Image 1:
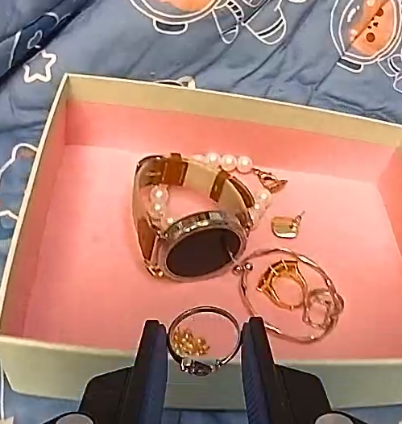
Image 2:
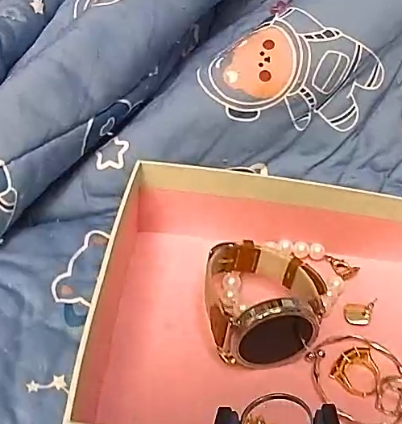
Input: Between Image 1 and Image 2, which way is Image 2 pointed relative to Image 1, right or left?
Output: Left.
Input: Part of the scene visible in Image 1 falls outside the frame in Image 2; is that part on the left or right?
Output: Right.
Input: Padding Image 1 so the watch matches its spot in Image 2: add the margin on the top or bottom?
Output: Top.
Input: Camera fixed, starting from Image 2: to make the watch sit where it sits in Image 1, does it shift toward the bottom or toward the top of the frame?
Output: Toward the top.
